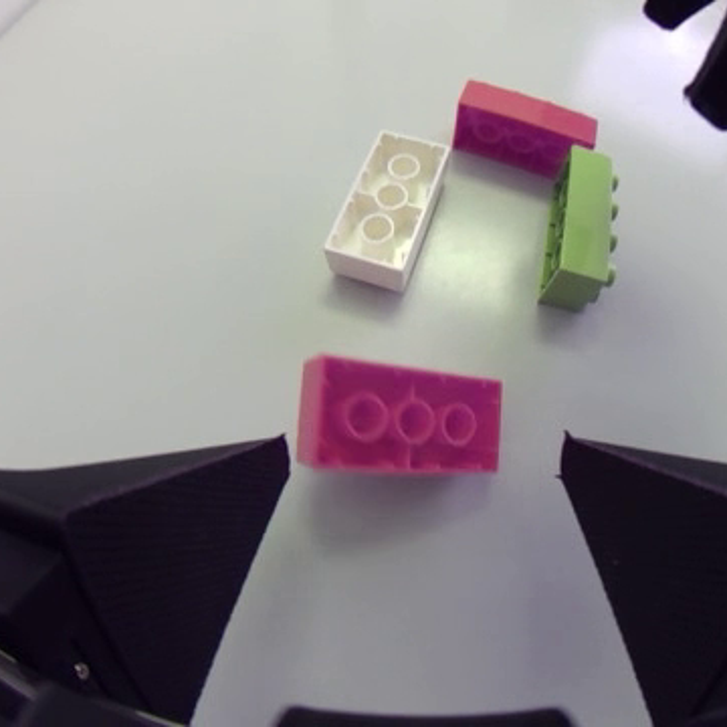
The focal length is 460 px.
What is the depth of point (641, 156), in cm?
21.9
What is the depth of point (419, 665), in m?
0.138
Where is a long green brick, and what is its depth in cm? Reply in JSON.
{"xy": [576, 229], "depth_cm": 16.3}
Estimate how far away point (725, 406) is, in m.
0.174
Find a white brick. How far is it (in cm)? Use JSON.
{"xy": [384, 206], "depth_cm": 17.5}
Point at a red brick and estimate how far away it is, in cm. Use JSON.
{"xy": [526, 128], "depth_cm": 18.5}
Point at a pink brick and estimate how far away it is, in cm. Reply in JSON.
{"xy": [400, 412], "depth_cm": 13.4}
